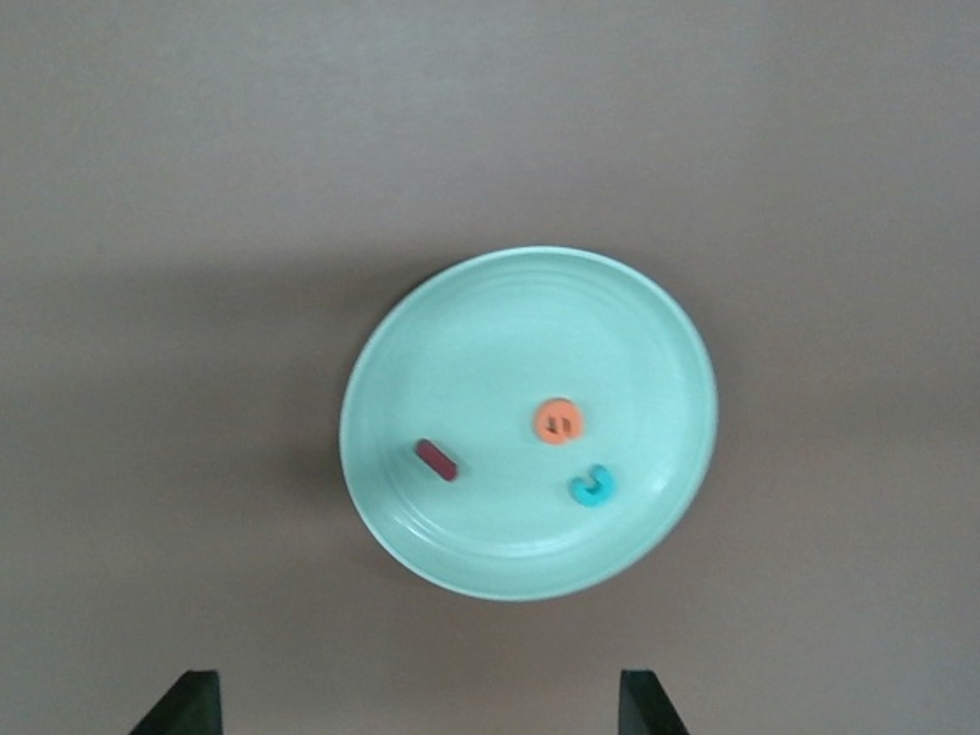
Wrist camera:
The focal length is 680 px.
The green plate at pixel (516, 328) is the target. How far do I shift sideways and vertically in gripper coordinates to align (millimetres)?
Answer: right by 37, up by 97
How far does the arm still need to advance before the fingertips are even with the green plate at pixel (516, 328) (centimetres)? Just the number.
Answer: 19.8
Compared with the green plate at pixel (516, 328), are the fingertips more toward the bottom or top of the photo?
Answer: bottom
